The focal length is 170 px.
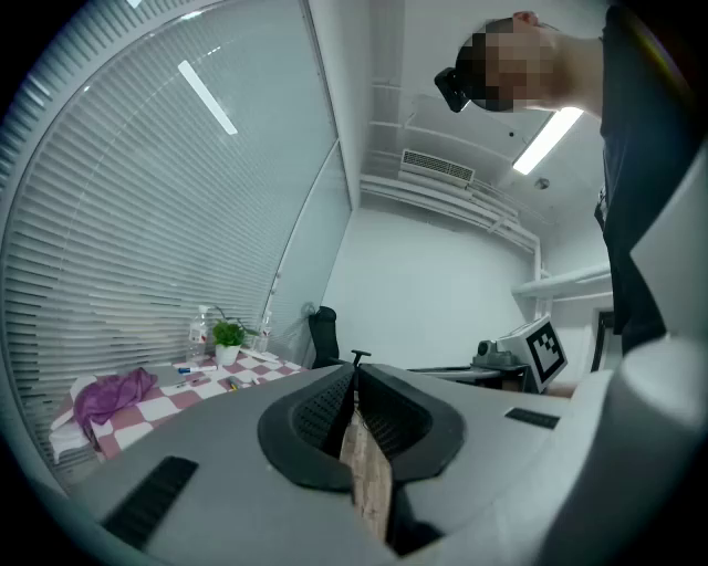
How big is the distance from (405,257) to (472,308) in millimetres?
1359

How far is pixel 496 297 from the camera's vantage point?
229.6 centimetres

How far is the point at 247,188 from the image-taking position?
0.58 metres

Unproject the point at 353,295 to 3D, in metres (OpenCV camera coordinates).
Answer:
(-0.023, 0.175, 2.279)

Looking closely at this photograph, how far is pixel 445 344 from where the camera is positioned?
2.22 meters

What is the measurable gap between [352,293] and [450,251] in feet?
5.41

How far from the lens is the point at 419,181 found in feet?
6.38

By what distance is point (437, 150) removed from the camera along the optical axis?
177.6cm

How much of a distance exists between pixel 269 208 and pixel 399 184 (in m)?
1.82

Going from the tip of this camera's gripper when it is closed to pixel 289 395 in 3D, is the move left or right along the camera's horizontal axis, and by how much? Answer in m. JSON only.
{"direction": "left", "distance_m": 0.039}

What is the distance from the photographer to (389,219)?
93.91 inches

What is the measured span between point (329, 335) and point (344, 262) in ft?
3.31

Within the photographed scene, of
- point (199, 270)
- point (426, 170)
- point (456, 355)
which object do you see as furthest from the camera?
point (456, 355)

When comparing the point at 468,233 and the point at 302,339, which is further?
the point at 468,233

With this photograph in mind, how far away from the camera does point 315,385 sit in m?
0.08

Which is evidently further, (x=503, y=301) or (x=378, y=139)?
(x=503, y=301)

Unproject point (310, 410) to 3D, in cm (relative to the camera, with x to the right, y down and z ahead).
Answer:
(-2.1, 5.9, 6.4)

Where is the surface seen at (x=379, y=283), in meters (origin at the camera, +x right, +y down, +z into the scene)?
(0.346, 0.008, 2.300)

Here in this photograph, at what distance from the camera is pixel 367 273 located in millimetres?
2306

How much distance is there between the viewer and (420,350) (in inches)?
87.46

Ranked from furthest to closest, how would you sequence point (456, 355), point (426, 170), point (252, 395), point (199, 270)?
1. point (456, 355)
2. point (426, 170)
3. point (199, 270)
4. point (252, 395)

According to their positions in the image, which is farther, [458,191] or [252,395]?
[458,191]

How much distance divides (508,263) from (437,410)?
3575 millimetres

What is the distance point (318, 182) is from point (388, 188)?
1.31 m

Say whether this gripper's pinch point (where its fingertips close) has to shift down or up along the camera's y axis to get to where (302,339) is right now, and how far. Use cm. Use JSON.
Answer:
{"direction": "down", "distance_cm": 62.7}

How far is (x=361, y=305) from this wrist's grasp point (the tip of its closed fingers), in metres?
2.18

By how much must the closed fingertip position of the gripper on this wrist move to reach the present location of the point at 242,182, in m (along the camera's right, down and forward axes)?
(-0.464, -0.461, 0.433)
